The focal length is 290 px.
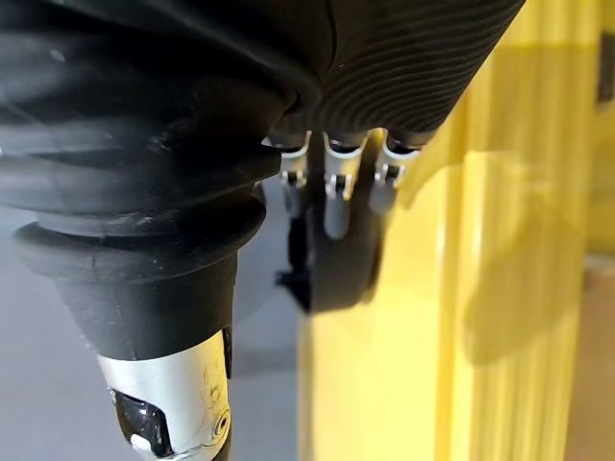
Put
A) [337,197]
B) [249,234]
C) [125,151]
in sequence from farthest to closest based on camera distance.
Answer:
1. [337,197]
2. [249,234]
3. [125,151]

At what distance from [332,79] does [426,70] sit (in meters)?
0.02

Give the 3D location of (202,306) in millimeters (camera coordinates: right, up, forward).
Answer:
(-23, -15, 71)

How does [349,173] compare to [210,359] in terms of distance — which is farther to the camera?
[349,173]

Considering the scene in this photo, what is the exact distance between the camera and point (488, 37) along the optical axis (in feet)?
0.22

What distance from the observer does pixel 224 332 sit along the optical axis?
8.2 cm

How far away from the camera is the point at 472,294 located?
0.14 m

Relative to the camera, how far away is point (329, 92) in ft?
0.25

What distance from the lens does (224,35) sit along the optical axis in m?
0.04

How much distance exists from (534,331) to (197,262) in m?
0.16

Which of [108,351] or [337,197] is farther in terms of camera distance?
[337,197]

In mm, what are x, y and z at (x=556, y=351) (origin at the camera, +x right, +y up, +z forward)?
(127, -53, 143)

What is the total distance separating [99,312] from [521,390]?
0.18 m

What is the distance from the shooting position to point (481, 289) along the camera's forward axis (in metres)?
0.14

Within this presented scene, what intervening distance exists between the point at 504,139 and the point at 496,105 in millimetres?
15

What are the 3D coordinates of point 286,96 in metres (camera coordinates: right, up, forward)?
(-0.003, 0.031, 0.062)

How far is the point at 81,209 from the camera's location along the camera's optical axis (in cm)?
4.8

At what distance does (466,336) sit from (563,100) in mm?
113

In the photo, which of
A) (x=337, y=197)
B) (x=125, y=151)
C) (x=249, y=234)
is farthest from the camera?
(x=337, y=197)

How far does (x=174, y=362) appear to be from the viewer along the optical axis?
0.07 meters

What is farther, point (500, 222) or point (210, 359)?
point (500, 222)

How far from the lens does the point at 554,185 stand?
0.426ft

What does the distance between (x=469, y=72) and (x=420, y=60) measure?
0.02m
